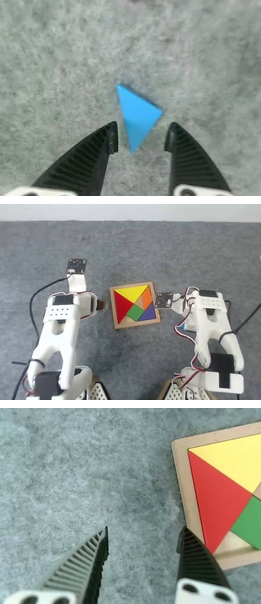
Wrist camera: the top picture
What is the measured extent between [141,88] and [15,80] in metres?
0.080

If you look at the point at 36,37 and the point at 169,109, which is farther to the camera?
the point at 169,109

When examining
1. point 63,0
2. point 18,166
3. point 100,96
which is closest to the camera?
point 63,0

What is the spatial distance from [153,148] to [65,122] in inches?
2.63

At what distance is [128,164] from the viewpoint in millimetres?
158

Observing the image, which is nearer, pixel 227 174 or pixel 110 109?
pixel 110 109

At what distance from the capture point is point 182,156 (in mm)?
100

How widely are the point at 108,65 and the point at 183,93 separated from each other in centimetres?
5.1

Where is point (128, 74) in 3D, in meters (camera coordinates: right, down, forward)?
(-0.001, -0.015, 0.125)

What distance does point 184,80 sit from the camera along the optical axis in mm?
126

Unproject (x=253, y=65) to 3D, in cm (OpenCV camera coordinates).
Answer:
(7.4, -2.0, 12.0)

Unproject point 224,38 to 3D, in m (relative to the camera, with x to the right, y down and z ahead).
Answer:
(0.053, -0.034, 0.113)

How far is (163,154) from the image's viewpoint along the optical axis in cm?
15.4

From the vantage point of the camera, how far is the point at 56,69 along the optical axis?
0.124 metres

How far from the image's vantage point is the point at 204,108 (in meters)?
0.135

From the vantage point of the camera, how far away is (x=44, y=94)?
13.2 cm

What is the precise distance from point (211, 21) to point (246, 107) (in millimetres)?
64

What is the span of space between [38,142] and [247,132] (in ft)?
0.497

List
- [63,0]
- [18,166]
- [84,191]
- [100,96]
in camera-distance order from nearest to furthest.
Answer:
[84,191]
[63,0]
[100,96]
[18,166]

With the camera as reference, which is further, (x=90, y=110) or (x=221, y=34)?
(x=90, y=110)

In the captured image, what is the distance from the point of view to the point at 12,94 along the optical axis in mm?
132

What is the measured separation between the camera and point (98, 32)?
113 millimetres

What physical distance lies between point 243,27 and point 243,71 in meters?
0.026
